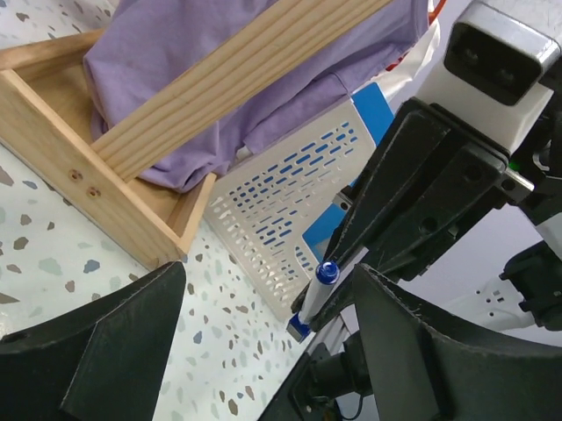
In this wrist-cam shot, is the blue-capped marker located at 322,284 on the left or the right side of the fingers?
right
